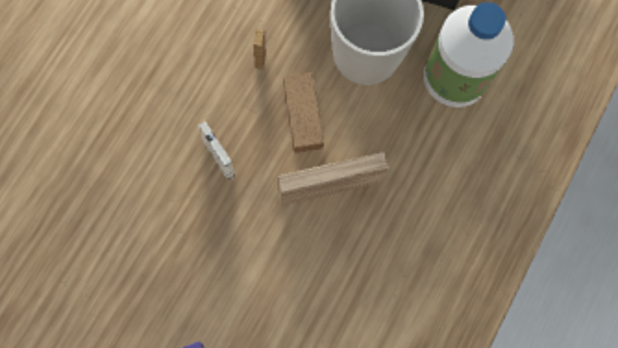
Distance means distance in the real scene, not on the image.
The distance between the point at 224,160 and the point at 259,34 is 12.8 centimetres.
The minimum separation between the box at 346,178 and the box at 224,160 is 4.5 centimetres.
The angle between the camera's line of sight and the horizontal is 76 deg.
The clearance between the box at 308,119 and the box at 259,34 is 2.5 centimetres.
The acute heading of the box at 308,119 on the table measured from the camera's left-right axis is 81 deg.
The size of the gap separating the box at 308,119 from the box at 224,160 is 6.3 centimetres.
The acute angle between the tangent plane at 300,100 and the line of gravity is 90 deg.
